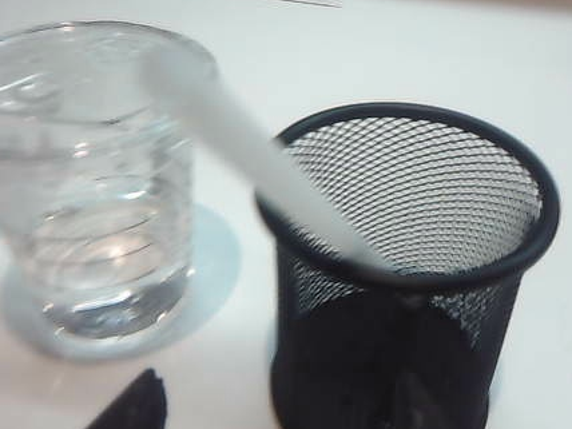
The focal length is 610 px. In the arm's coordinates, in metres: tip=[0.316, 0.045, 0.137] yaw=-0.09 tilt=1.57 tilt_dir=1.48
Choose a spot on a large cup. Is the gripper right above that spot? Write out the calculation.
Large cup: pixel (47, 112)
Where the gripper would land: below the image
Gap right in the image ≈ -0.079 m
Gap up in the image ≈ 0.097 m
Image right, in the arm's axes = (cos(yaw), sin(yaw)) = (cos(-0.09), sin(-0.09)) = (0.996, -0.090)
Image up, in the arm's axes = (-sin(yaw), cos(yaw)) = (0.090, 0.996)
Move = gap right × image right + gap up × image up = -0.079 × (0.996, -0.090) + 0.097 × (0.090, 0.996) = (-0.070, 0.104) m
Target = tip + move = (0.316, 0.045) + (-0.070, 0.104) = (0.246, 0.149) m
Distance to move = √((-0.070)² + 0.104²) = 0.125 m
Lined up (within 0.02 m)? 0.125 ≥ 0.02, so no
